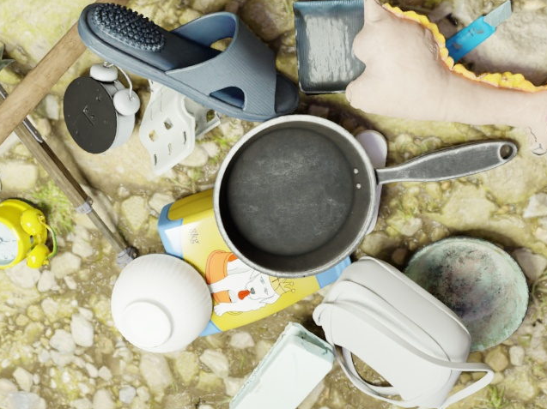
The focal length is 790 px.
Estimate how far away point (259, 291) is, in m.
0.914
